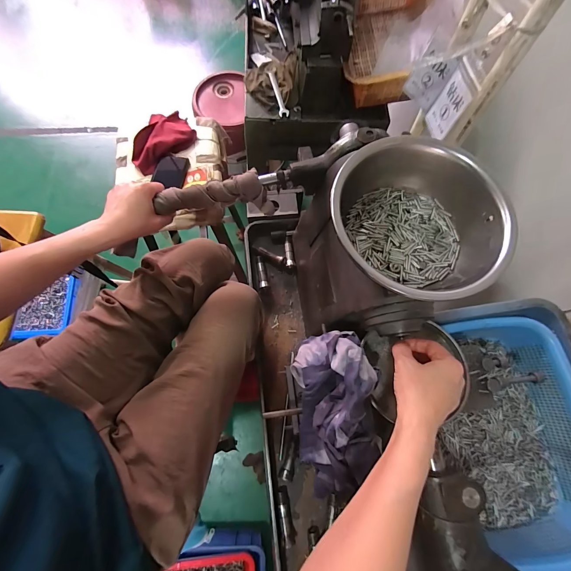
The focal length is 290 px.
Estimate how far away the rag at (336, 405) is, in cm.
33.7
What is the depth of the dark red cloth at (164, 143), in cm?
70.6
